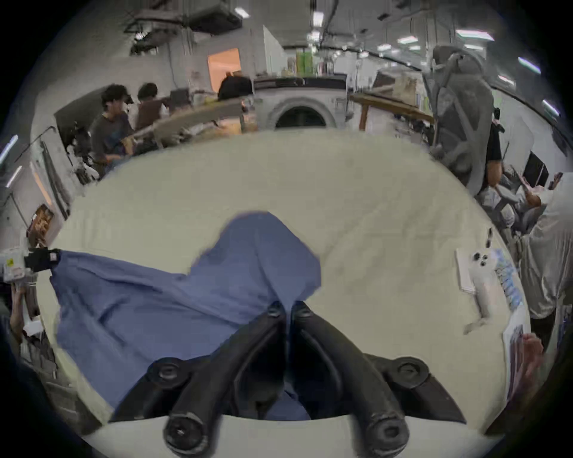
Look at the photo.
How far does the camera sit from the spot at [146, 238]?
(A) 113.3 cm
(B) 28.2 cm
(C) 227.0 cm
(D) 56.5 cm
(B) 28.2 cm
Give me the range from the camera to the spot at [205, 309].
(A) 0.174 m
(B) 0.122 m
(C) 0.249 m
(A) 0.174 m
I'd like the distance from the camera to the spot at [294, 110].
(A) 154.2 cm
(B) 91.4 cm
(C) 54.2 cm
(B) 91.4 cm
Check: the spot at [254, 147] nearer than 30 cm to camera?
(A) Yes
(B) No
(B) No
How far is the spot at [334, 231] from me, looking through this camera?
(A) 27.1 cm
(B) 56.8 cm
(A) 27.1 cm
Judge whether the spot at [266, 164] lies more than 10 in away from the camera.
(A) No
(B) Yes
(B) Yes
